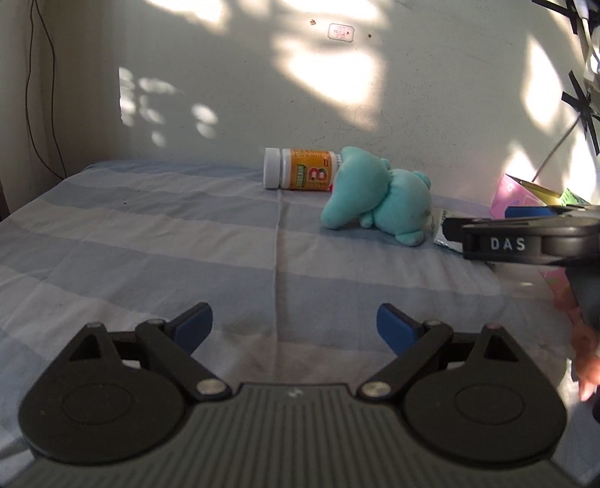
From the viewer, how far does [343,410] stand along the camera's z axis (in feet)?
0.175

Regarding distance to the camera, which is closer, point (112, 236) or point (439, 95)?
point (112, 236)

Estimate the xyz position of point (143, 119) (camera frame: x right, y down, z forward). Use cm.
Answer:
(-25.1, -20.3, 38.9)

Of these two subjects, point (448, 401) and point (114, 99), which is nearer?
point (448, 401)

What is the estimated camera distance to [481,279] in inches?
8.75

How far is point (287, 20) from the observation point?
29.7 centimetres

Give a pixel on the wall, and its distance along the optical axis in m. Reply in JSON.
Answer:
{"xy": [225, 113], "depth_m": 0.382}

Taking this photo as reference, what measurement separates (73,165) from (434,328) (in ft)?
2.108

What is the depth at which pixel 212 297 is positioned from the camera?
0.186 m

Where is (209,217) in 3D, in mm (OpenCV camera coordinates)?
(-85, -25, 275)

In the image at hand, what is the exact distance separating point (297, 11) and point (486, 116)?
32.7 centimetres

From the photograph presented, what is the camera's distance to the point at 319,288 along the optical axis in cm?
20.3

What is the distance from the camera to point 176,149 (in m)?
0.418

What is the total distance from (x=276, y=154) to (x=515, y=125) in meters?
0.404

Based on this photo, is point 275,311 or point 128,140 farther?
point 128,140

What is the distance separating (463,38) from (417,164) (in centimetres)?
22.6

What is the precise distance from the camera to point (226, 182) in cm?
35.4

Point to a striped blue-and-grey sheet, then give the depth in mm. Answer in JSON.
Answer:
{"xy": [150, 240], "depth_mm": 233}

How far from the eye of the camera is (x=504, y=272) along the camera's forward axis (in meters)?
0.233
